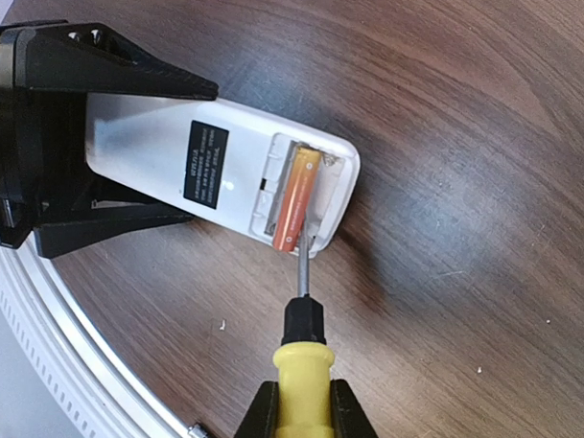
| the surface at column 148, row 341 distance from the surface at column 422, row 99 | 0.211m |
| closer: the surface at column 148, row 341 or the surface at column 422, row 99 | The surface at column 422, row 99 |
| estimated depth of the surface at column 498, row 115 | 0.128m |
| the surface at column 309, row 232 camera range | 0.137m |
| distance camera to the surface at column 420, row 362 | 0.139m |
